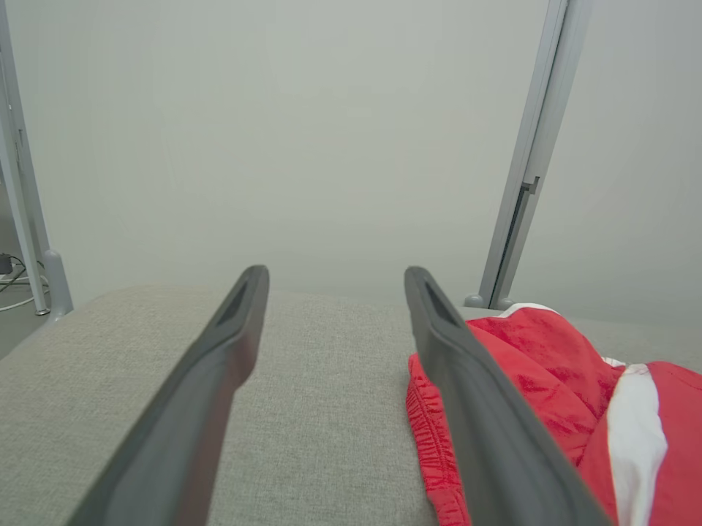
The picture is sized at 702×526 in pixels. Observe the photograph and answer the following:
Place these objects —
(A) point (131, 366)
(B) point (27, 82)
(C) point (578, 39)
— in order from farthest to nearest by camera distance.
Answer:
(B) point (27, 82)
(C) point (578, 39)
(A) point (131, 366)

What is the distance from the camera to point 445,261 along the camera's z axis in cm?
76.4

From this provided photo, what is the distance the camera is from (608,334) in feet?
1.452

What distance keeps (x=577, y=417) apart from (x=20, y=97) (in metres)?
1.045

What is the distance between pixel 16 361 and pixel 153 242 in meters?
0.506

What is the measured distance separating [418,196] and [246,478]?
0.587 meters

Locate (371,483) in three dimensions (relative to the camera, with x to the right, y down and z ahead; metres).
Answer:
(0.014, 0.146, 0.239)

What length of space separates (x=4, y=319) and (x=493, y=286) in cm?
138.6

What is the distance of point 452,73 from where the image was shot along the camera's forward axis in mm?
621

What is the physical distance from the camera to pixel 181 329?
38.7 centimetres

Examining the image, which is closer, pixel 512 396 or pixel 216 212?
pixel 512 396

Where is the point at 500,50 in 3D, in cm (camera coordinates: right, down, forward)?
(25.7, -36.6, 60.2)

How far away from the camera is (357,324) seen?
0.420 metres

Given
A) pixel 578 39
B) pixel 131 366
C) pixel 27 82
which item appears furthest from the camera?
pixel 27 82

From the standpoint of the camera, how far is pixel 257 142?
693mm

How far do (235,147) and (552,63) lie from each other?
0.601 meters

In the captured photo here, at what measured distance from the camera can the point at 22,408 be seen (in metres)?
0.274

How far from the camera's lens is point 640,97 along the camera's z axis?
24.08 inches

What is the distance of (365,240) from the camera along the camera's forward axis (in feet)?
2.492

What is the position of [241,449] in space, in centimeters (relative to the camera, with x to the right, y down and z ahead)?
(-7.8, 13.3, 25.5)

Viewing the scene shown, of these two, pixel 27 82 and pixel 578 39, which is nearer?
pixel 578 39

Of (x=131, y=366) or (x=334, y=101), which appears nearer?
(x=131, y=366)

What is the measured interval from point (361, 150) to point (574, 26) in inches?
16.28
